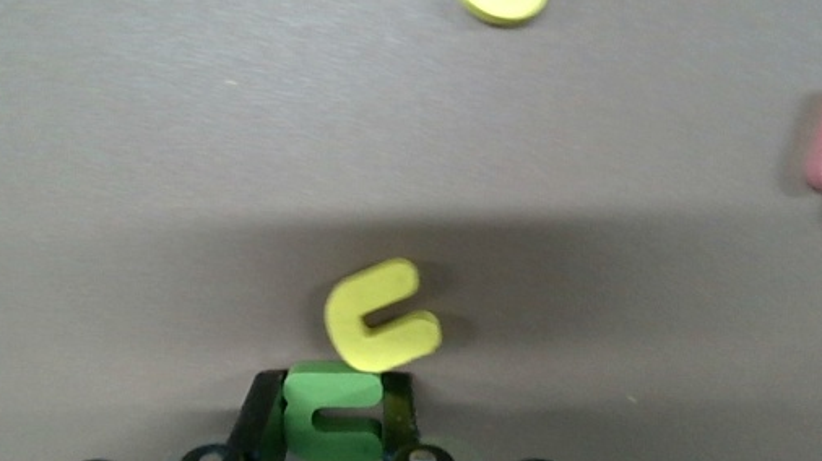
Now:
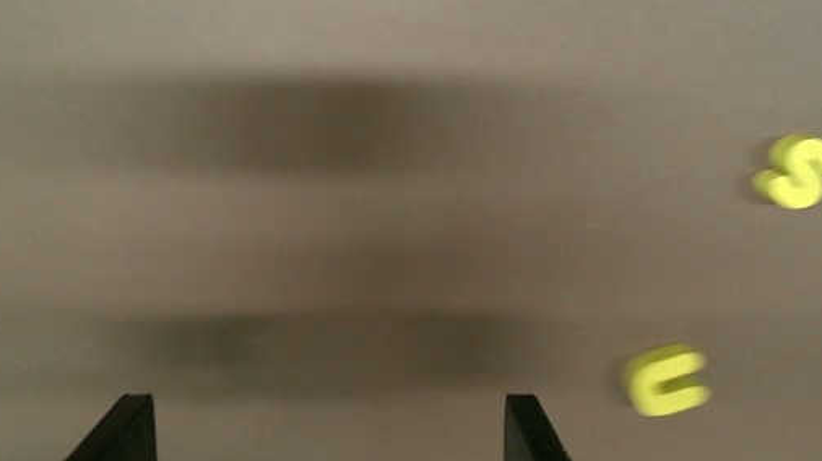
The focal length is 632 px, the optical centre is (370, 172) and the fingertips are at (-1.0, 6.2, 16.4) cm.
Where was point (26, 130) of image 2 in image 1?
out of view
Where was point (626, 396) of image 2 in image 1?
[328, 338]
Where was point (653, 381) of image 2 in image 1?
[354, 314]
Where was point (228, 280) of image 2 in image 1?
out of view
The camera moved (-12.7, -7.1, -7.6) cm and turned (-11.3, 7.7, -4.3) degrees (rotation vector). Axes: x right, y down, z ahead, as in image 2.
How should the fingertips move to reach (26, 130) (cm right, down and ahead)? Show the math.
In image 1: out of view, so can't triangulate
Depth: about 19.2 cm
Right of the camera = (x - centre x) * depth / focal length = (26 - 370) * 19.2 / 632 = -10.5 cm
Down from the camera = (y - centre y) * depth / focal length = (130 - 172) * 19.2 / 632 = -1.3 cm
Offset = (right, down, depth) - fingertips = (-10.5, -1.3, 19.2) - (-1.0, 6.2, 16.4) = (-9.5, -7.5, 2.8) cm
Between the fingers? no
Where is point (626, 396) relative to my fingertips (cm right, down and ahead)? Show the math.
In image 1: (328, 338)
Lens distortion: small
Without the rotation = (328, 338) rotated by (11.3, -7.7, 4.3) degrees = (236, 205)
Disparity in x = 236 - 626 = -390 px
Pixels from centre = 236 - 370 = -134 px
Depth = (focal length * move right - pixels from centre * move ahead) / disparity = (632 * (-12.7) - (-134) * (-7.6)) / (-390) = (-8026.4 - 1018.4) / (-390) = -9044.8 / (-390) = 23.2 cm
Right of the camera = (x - centre x) * depth / focal length = (626 - 370) * 23.2 / 632 = 9.4 cm
Down from the camera = (y - centre y) * depth / focal length = (396 - 172) * 23.2 / 632 = 8.2 cm
Offset = (right, down, depth) - fingertips = (9.4, 8.2, 23.2) - (-1.0, 6.2, 16.4) = (10.4, 2.0, 6.8) cm
Between the fingers? no
